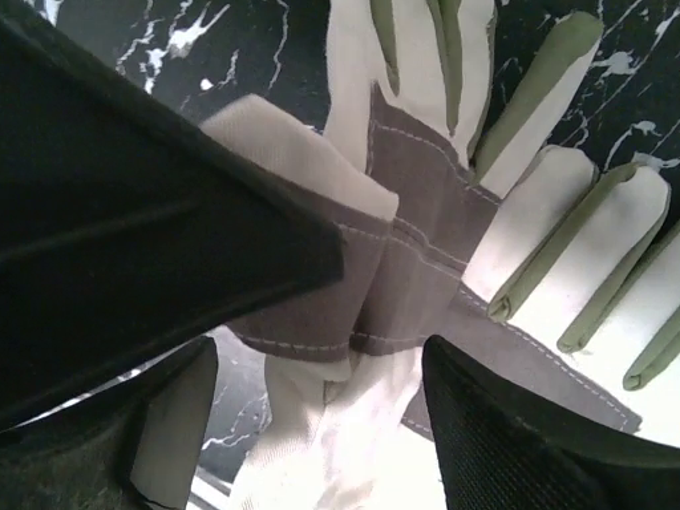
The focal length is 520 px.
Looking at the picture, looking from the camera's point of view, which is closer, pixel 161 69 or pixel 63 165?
pixel 63 165

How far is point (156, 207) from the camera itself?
88 mm

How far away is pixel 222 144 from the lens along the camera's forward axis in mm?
101

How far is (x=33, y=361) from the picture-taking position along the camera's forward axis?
0.083 meters

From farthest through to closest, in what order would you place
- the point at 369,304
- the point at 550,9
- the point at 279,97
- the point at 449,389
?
the point at 279,97, the point at 550,9, the point at 369,304, the point at 449,389

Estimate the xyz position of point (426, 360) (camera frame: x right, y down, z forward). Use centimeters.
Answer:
(2.5, 3.1, 15.0)

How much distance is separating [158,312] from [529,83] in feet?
0.641

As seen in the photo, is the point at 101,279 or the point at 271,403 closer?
the point at 101,279

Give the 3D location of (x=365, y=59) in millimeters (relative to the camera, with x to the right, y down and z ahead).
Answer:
(7, -53, 144)

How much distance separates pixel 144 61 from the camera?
27.3 centimetres

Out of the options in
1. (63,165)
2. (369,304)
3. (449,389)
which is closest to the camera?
(63,165)

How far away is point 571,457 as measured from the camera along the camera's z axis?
6.5cm

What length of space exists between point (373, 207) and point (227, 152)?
0.048m

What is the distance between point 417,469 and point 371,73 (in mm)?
207

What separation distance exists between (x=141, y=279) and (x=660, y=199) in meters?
0.211

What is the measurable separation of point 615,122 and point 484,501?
19.8 centimetres

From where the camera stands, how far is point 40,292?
0.268 feet

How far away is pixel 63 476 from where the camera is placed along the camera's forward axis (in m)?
0.062

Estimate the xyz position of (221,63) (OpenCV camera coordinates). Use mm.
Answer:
(-60, -96, 265)

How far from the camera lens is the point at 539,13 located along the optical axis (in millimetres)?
234

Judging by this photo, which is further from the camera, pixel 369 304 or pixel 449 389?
pixel 369 304

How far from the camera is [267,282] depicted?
0.337 feet

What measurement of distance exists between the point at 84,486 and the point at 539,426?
0.222 ft
